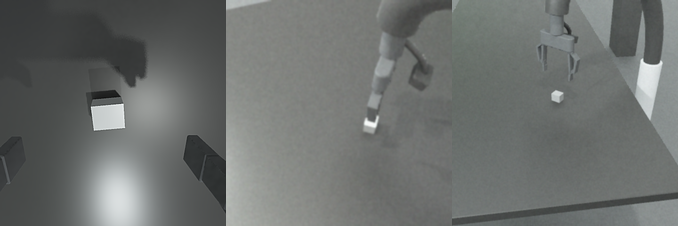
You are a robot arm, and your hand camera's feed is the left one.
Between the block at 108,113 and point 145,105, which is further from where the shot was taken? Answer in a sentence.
For point 145,105 versus the block at 108,113, the deeper object is point 145,105.
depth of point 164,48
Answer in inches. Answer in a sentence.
Judging by eye, point 164,48 is 7.2 inches from the camera.
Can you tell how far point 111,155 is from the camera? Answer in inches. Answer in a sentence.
The distance from the camera to point 111,155 is 8.9 inches.
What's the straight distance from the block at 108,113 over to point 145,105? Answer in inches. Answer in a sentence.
Measured point to point, the block at 108,113 and point 145,105 are 2.0 inches apart.
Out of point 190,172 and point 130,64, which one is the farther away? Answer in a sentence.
From the camera's viewpoint, the farther of point 190,172 and point 130,64 is point 190,172.
